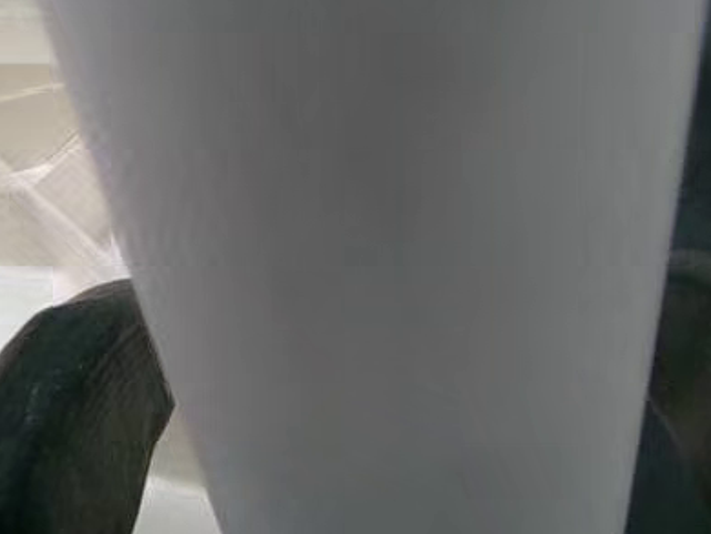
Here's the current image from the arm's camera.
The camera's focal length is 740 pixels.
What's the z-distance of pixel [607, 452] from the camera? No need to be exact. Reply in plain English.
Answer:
Pixel [607, 452] sits about 7 centimeters away.
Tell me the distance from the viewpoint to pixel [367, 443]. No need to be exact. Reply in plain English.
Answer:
Looks like 6 centimeters.
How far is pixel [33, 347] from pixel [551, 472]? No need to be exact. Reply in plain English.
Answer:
Roughly 5 centimeters in a straight line.
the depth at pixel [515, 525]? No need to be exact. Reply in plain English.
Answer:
Depth: 6 centimeters.
